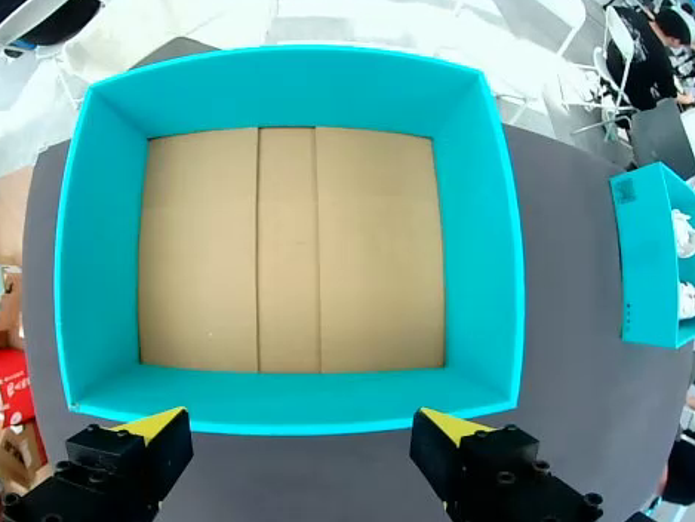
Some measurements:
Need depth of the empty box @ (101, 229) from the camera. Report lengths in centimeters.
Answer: That's 23.2 cm.
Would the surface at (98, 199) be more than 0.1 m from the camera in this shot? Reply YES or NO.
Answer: YES
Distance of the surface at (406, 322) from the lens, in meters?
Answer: 0.341 m from the camera.
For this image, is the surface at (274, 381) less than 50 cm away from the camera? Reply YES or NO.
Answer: YES
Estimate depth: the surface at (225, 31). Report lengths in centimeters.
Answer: The surface at (225, 31) sits about 37.5 cm away.
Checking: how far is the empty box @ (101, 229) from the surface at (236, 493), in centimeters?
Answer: Around 34.7 cm.
